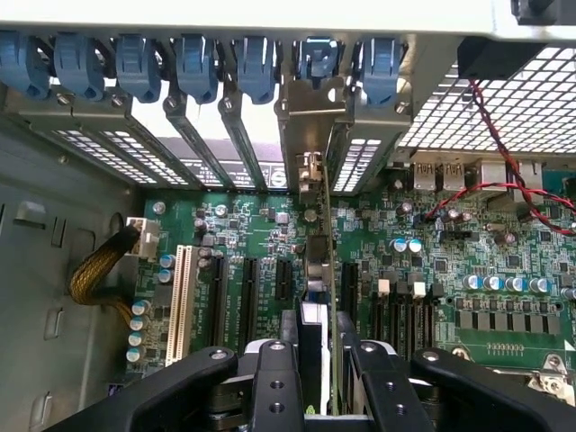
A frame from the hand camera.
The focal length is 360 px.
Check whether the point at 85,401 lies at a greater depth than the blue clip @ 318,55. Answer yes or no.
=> yes
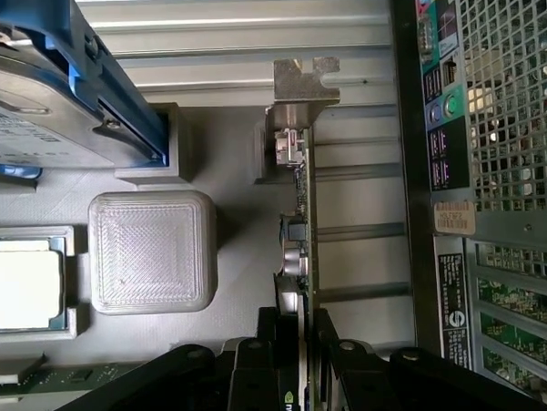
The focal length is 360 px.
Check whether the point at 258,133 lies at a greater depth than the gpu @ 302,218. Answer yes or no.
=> yes
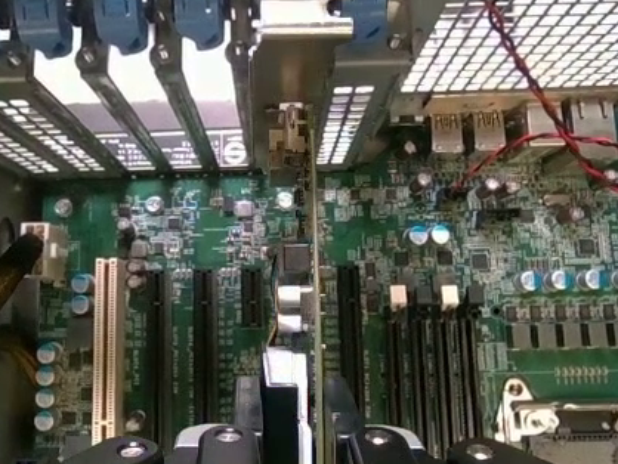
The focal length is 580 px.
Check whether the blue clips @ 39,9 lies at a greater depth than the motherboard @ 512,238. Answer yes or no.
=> no
